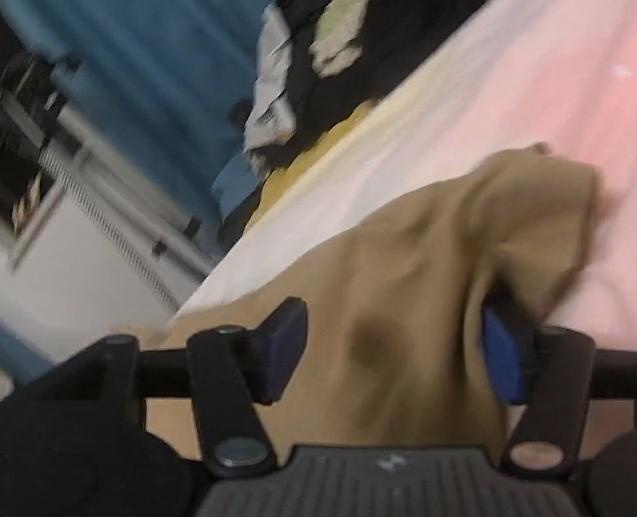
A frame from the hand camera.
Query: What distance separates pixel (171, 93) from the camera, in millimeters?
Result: 1222 millimeters
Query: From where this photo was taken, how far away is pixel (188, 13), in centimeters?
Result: 114.1 centimeters
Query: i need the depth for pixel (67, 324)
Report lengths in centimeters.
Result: 164.0 centimeters
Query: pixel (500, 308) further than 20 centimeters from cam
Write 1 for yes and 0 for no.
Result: 0
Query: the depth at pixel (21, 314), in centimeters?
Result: 161.3 centimeters
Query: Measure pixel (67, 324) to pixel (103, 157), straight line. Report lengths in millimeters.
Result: 911 millimeters
